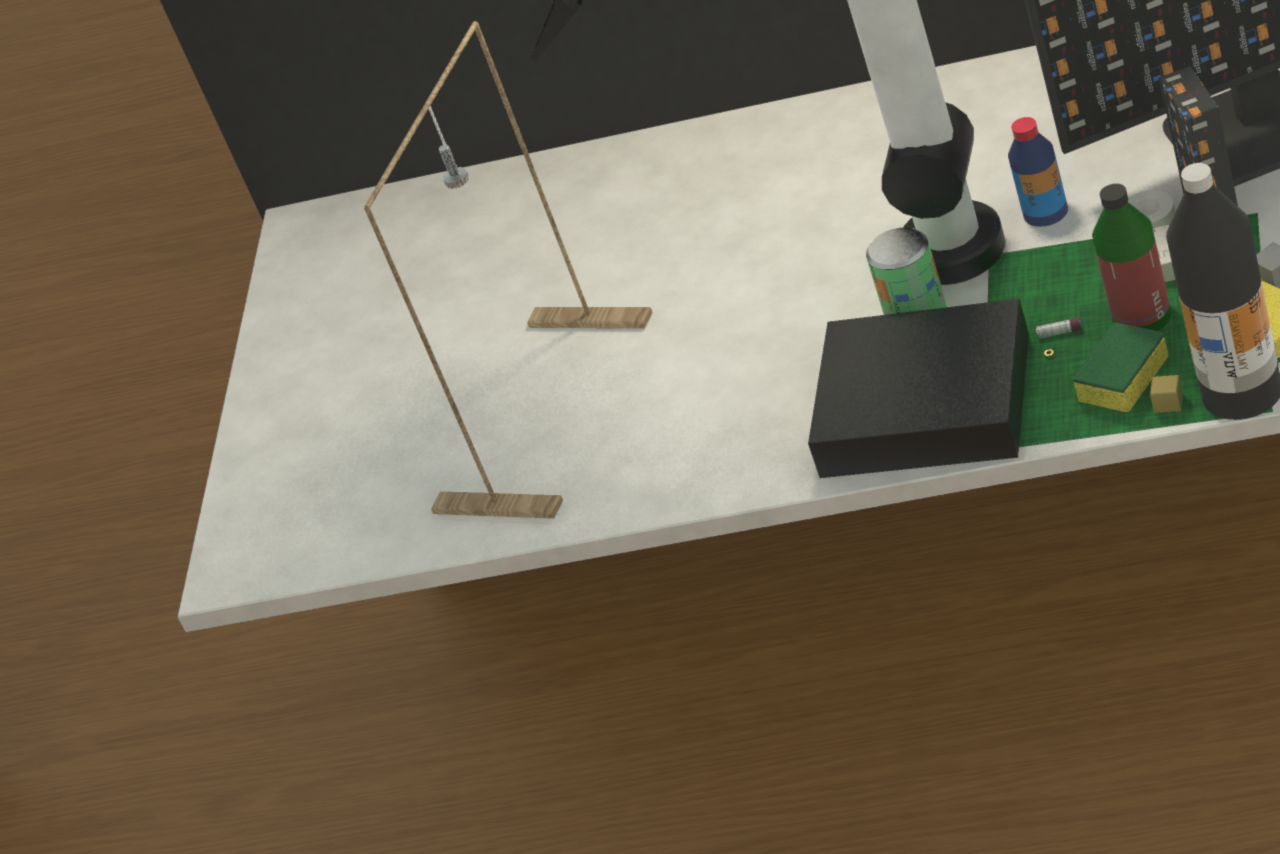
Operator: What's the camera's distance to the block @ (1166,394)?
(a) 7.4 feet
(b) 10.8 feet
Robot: (b)
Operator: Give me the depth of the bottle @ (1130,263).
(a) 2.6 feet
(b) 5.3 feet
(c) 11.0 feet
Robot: (c)
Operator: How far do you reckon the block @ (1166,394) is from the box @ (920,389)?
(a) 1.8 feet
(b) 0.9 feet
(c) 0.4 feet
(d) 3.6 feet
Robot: (b)
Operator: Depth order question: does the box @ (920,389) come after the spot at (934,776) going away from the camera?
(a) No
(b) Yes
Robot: (a)
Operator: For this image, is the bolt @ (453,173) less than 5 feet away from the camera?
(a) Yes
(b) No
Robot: (b)
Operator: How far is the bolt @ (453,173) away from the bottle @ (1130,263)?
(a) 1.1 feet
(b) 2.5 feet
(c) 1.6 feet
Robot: (b)
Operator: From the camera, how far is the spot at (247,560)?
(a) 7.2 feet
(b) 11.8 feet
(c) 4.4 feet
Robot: (b)
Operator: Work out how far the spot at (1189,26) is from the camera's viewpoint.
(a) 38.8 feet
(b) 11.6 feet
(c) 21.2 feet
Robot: (b)
